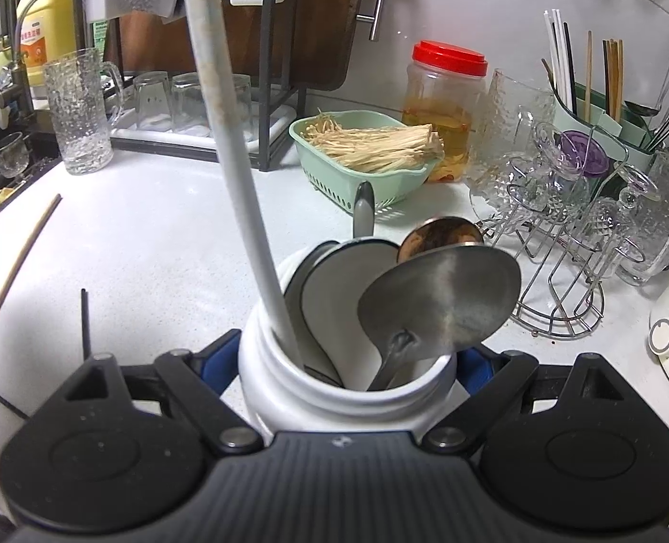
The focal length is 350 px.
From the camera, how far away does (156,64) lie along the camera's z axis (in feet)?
1.340

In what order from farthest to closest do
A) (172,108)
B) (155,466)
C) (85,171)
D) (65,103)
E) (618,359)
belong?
(172,108) > (85,171) > (65,103) > (618,359) > (155,466)

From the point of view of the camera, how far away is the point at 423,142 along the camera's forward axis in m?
0.301

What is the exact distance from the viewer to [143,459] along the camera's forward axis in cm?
4.7

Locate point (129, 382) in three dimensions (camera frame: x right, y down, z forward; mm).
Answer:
(-53, 29, 77)

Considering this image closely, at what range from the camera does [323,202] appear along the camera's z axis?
0.367 metres

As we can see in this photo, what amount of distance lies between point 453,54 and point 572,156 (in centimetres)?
17.5

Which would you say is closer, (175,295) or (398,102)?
(175,295)

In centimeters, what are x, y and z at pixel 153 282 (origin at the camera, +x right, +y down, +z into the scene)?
(-15.1, 1.1, 26.8)

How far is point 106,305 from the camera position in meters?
0.244

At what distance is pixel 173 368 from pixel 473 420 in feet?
0.230

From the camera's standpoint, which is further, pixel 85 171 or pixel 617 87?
pixel 85 171

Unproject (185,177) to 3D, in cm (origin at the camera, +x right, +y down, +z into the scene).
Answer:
(-17.6, -10.8, 37.9)

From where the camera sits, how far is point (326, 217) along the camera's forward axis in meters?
0.350

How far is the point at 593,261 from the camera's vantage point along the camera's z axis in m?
0.308

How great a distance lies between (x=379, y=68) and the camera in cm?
43.3

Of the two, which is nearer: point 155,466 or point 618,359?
point 155,466

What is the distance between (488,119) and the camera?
0.365 m

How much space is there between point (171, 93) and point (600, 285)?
0.598 m

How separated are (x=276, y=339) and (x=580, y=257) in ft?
1.190

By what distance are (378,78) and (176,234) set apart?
345 millimetres

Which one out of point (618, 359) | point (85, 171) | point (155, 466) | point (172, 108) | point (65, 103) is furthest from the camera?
point (172, 108)

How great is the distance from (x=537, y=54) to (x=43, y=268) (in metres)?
0.632
